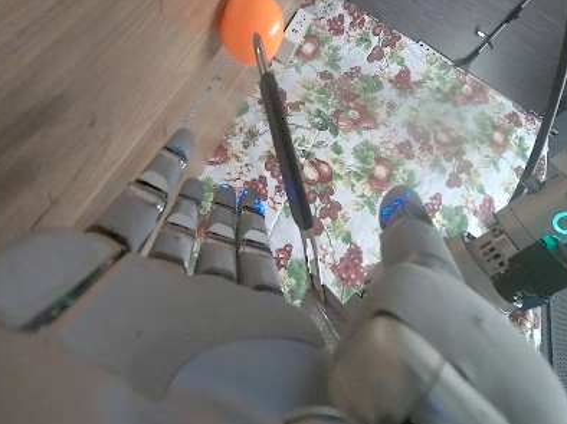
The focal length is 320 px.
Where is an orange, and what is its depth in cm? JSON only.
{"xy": [251, 16], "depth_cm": 34.9}
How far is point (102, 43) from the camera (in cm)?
20.0
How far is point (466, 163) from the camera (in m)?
0.868
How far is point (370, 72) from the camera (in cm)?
93.8
